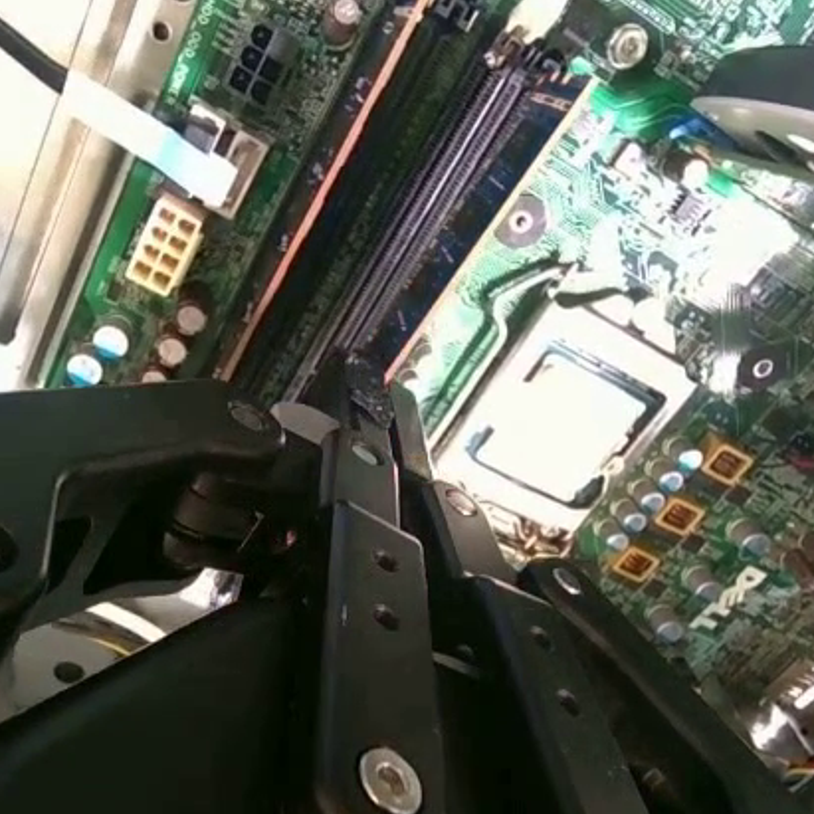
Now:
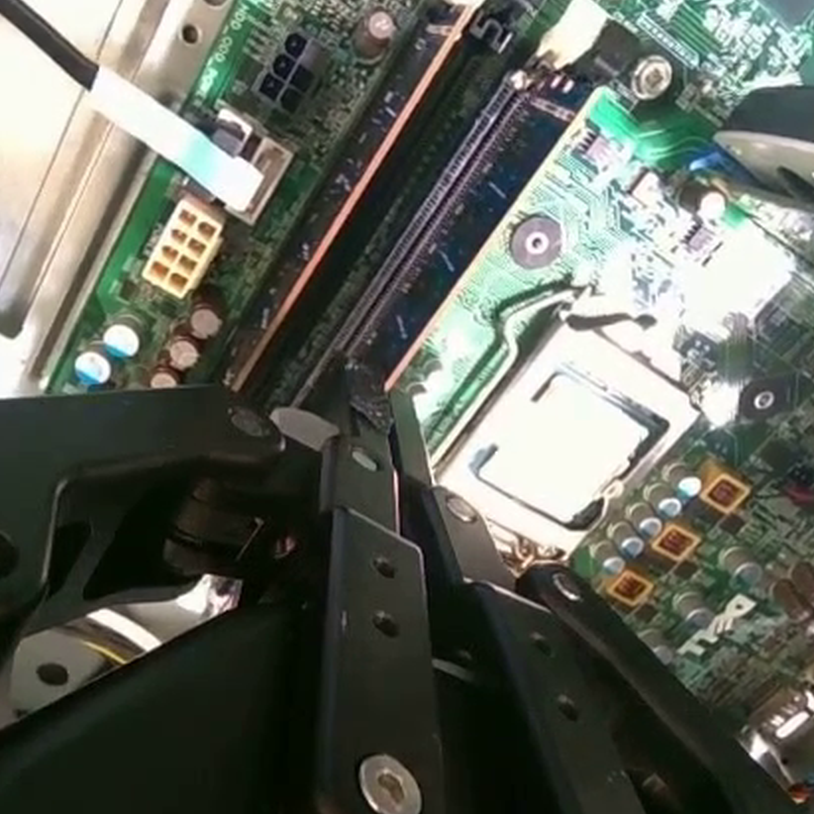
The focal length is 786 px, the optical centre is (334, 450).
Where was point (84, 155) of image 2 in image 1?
[65, 158]
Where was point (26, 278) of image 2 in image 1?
[17, 283]
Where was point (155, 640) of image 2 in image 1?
[160, 634]
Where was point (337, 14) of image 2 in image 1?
[304, 2]
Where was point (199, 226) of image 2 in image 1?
[178, 224]
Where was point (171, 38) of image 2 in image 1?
[142, 37]
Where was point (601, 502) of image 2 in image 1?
[601, 479]
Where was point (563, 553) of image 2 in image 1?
[566, 532]
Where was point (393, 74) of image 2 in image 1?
[362, 59]
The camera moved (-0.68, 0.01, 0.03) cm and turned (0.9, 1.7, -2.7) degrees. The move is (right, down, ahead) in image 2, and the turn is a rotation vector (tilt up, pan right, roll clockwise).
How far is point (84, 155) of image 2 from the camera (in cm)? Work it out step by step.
In image 1: (65, 158)
Lens distortion: small
With the camera's turn undone = (65, 158) rotated by (-0.9, -1.7, 2.7) degrees = (54, 156)
Parallax in x = 54 - 84 = -30 px
Pixels from centre = 54 - 334 = -280 px
Depth = (focal length * move right - pixels from centre * move ahead) / parallax = (786 * (-0.68) - (-280) * 0.03) / (-30) = (-534.48 - (-8.4)) / (-30) = -526.08 / (-30) = 17.5 cm
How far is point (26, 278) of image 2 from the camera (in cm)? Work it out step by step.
In image 1: (17, 283)
Lens distortion: small
With the camera's turn undone = (17, 283) rotated by (-0.9, -1.7, 2.7) degrees = (-1, 278)
Parallax in x = -1 - 26 = -27 px
Pixels from centre = -1 - 334 = -335 px
Depth = (focal length * move right - pixels from centre * move ahead) / parallax = (786 * (-0.68) - (-335) * 0.03) / (-27) = (-534.48 - (-10.05)) / (-27) = -524.43 / (-27) = 19.4 cm
